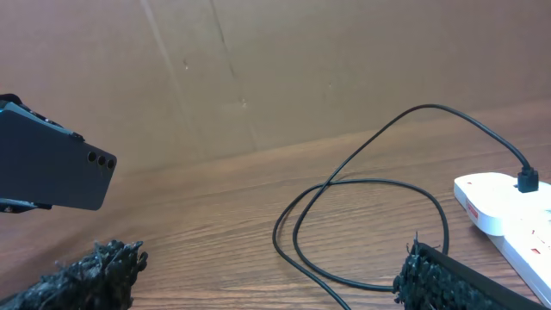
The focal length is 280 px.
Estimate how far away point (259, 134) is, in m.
0.65
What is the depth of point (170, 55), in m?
0.60
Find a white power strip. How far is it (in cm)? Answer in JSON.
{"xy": [510, 213], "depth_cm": 25.6}
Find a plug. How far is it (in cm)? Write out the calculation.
Location: (529, 177)
Edge pixels: (528, 168), (528, 192)
Span in pixels = 192 - 168 = 24 px
Real span: about 2.3 cm
Distance from the camera = focal length * real span / span in pixels = 280 * 2.3 / 24 = 26.8 cm
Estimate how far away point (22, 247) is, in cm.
54.8
